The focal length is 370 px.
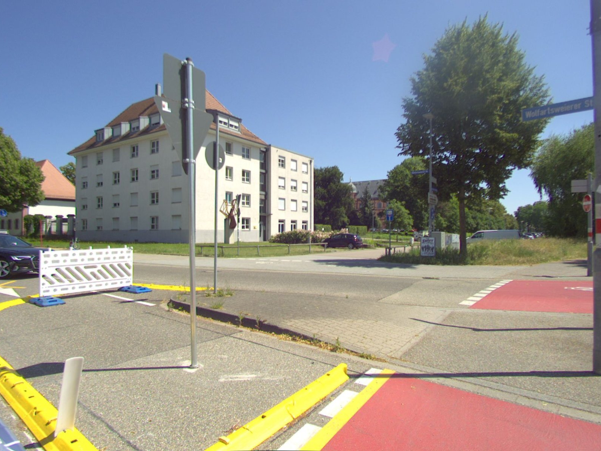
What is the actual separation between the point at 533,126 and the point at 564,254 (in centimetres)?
683

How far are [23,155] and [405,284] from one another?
3913 cm

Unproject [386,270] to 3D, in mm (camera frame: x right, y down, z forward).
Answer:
(3351, 1701, 14942)

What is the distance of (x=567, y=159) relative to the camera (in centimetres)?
3347

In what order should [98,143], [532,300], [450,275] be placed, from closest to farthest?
1. [532,300]
2. [450,275]
3. [98,143]

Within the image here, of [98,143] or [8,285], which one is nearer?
[8,285]

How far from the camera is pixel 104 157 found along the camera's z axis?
45110 millimetres

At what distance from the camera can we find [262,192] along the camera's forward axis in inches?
1821

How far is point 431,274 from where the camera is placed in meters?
13.7

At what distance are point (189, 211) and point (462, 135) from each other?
85.1 feet

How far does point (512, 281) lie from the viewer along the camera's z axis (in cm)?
1173

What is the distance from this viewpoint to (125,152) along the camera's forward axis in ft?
140

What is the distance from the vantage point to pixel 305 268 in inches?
619

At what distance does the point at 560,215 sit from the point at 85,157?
5438 cm

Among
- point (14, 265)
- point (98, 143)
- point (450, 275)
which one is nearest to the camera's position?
point (14, 265)

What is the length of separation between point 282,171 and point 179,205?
16175mm

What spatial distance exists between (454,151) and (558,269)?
7.36 metres

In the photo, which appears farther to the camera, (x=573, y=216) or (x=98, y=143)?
(x=98, y=143)

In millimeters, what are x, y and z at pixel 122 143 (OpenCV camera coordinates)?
(-20728, -9244, 42330)

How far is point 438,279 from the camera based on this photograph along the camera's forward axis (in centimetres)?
1211

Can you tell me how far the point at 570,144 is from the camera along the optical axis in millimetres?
33345

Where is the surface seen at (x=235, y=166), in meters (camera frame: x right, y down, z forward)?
(-7.26, -6.37, 41.43)

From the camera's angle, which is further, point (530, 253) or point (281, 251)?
point (281, 251)
